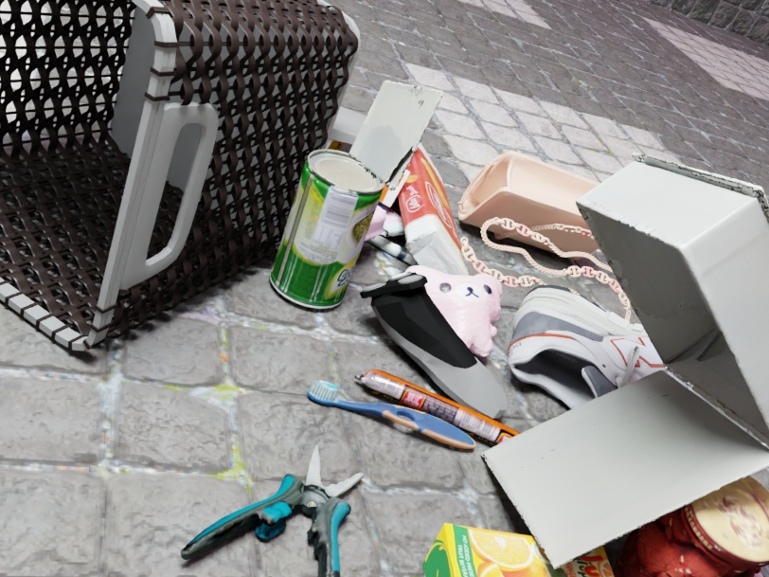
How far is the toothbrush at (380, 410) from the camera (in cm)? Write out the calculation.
Edge pixels: (308, 388), (475, 442)
Real size across the line of sight ≈ 13.3 cm
Size in pixels = √((475 - 308)² + (442 - 388)²) = 176 px
Focal length ≈ 870 px
Depth = focal length · real size / size in pixels = 870 · 13.3 / 176 = 65.7 cm
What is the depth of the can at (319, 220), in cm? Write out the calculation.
Edge pixels: (350, 155), (299, 306)
Real size across the line of sight ≈ 13.4 cm
Size in pixels = √((350 - 299)² + (306 - 155)²) = 159 px
Depth = focal length · real size / size in pixels = 870 · 13.4 / 159 = 73.3 cm
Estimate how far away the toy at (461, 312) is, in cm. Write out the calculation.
Edge pixels: (410, 266), (488, 357)
Real size across the line of sight ≈ 10.8 cm
Size in pixels = √((488 - 410)² + (357 - 266)²) = 120 px
Depth = focal length · real size / size in pixels = 870 · 10.8 / 120 = 78.3 cm
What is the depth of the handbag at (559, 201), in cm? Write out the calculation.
Edge pixels: (462, 253), (629, 300)
Real size across the line of sight ≈ 18.5 cm
Size in pixels = √((629 - 462)² + (300 - 253)²) = 173 px
Depth = focal length · real size / size in pixels = 870 · 18.5 / 173 = 93.0 cm
